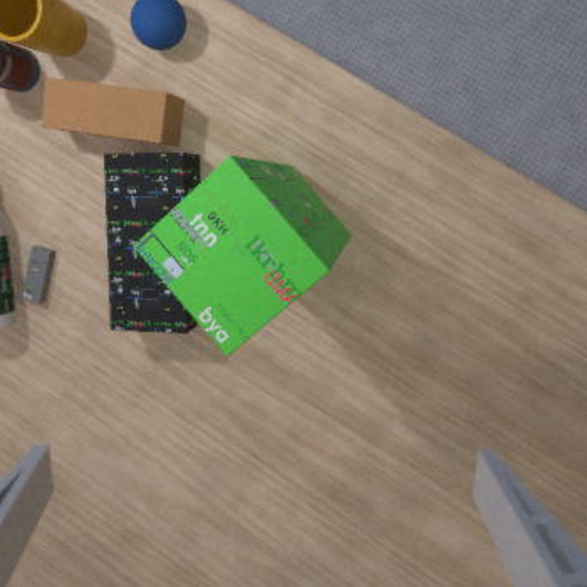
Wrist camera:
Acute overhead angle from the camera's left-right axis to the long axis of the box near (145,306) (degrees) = 90
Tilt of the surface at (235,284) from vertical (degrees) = 90
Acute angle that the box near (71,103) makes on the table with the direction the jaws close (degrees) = 7
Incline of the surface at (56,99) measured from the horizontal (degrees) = 0
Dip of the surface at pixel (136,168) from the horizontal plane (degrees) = 0
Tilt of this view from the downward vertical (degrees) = 14
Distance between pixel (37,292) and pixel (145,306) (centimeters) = 15.6
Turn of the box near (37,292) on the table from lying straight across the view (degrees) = 74
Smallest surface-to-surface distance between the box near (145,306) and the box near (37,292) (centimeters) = 9.1
